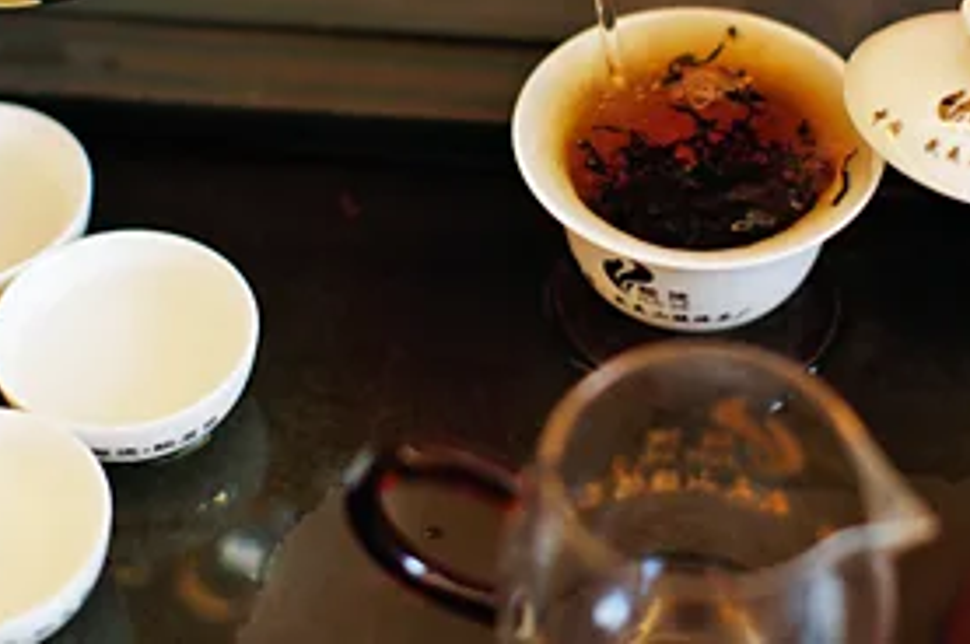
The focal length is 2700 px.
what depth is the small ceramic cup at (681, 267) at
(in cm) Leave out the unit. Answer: 73.5
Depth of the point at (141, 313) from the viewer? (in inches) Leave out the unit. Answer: 30.5
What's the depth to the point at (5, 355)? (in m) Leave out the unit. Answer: 0.750
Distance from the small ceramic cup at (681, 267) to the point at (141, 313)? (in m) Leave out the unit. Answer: 0.159
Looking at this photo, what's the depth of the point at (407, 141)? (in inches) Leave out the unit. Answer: 32.4
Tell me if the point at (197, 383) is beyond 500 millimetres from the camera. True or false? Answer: true
